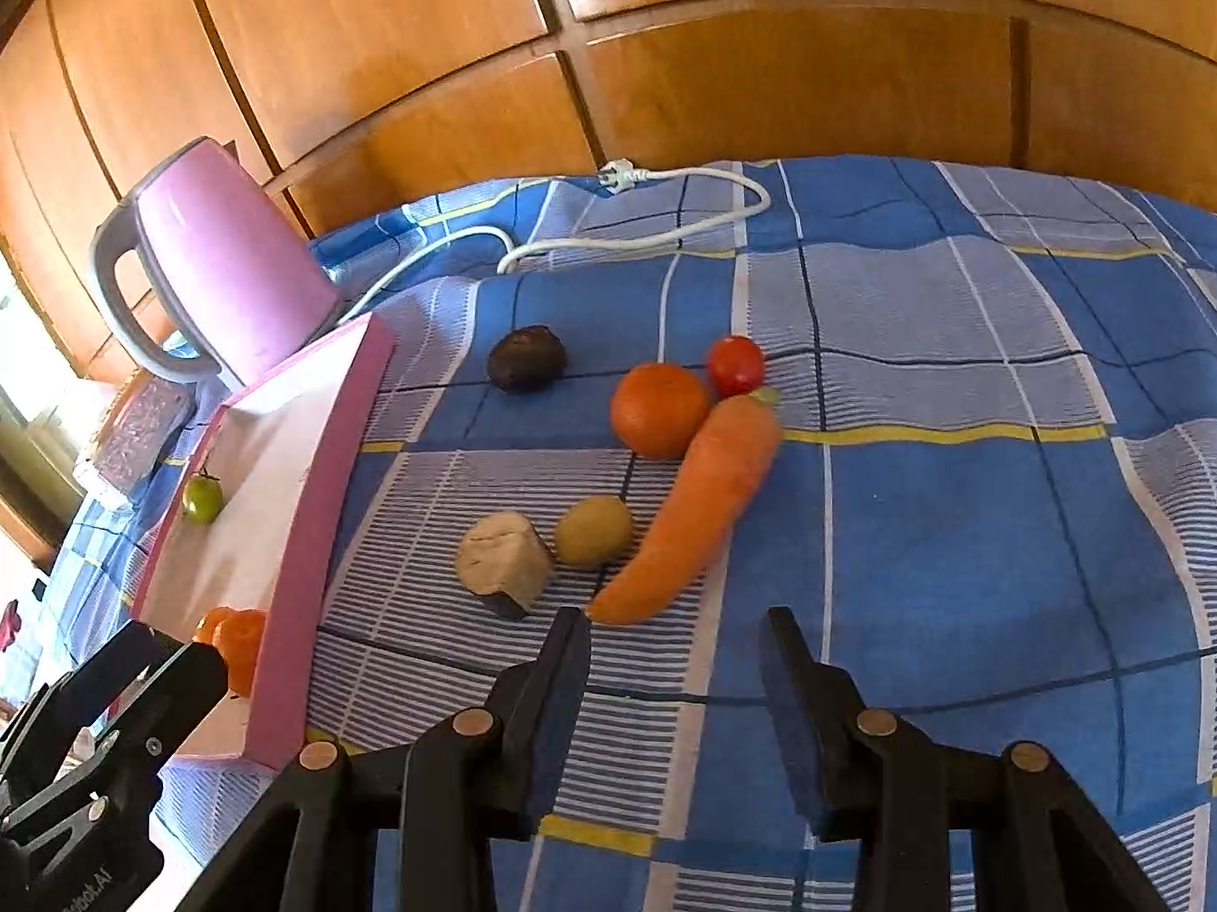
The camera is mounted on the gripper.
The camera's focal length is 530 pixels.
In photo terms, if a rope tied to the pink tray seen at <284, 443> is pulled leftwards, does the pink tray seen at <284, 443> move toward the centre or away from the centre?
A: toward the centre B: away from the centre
B
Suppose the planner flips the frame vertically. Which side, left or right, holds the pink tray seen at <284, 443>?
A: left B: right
A
